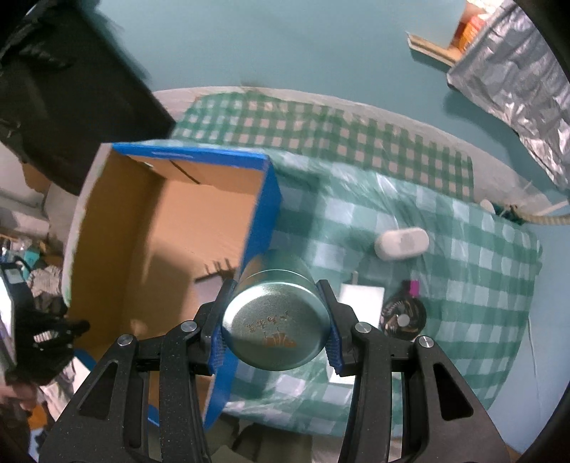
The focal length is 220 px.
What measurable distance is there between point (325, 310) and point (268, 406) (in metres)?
0.265

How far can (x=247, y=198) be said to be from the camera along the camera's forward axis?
11.60 inches

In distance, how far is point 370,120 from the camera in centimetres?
63.7

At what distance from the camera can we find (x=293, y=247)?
27.5 cm

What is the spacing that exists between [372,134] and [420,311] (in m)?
0.624

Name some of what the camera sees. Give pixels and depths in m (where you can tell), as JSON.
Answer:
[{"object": "silver foil bag", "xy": [517, 82]}, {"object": "black round fan", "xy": [404, 317], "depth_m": 0.205}, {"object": "white oval case", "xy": [401, 243], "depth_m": 0.233}, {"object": "white flat adapter", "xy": [362, 301], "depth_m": 0.225}, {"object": "green metal tin", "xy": [274, 320], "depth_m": 0.079}, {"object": "green checked cloth", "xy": [463, 249], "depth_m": 0.237}]

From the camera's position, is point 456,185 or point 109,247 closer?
point 109,247

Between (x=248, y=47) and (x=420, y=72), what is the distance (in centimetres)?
51.3

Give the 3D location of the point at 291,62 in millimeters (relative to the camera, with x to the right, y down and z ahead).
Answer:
(46, -519, 530)

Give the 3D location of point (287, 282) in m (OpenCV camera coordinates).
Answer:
(0.004, 0.020, 0.082)

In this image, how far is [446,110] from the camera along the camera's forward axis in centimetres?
45.7

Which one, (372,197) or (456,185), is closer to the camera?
(372,197)

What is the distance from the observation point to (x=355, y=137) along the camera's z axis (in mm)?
643

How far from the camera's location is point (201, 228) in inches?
11.64

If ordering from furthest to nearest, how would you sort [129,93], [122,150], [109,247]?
[129,93] > [109,247] > [122,150]

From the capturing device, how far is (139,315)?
282mm

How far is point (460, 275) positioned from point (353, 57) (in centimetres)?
58.9

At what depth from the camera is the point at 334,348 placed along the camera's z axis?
7.5cm
